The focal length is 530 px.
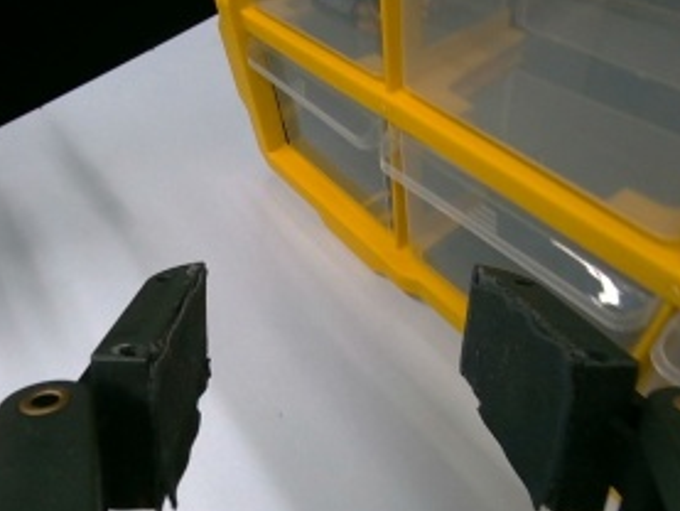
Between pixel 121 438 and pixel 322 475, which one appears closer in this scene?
pixel 121 438

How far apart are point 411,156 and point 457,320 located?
0.289 ft

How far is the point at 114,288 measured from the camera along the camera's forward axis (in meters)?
0.329

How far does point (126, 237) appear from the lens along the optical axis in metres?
0.357

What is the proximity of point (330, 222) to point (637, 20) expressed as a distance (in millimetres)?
210

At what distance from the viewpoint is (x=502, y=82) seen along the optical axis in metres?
0.172

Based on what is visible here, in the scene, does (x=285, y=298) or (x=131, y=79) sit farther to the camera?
(x=131, y=79)

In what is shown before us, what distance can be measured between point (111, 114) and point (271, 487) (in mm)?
364

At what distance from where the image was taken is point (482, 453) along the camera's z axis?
24.1cm

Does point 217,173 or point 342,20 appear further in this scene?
point 217,173

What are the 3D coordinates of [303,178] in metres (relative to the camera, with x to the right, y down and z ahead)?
(-0.024, -0.048, 0.335)

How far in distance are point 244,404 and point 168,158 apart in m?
0.223

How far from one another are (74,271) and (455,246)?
0.816ft

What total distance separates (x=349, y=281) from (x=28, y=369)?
0.197 m

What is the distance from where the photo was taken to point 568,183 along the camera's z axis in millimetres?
171

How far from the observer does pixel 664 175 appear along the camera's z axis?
14.5cm

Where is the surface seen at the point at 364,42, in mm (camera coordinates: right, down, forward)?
(9, -86, 220)

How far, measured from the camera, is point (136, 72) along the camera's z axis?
0.502m

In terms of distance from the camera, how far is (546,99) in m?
0.162

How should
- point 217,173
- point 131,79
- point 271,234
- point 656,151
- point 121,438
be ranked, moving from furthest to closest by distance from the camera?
point 131,79
point 217,173
point 271,234
point 656,151
point 121,438

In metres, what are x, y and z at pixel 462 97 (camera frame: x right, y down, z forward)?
(0.042, -0.054, 0.189)

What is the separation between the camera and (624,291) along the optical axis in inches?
6.59

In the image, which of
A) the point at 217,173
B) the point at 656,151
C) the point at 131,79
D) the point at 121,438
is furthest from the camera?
the point at 131,79
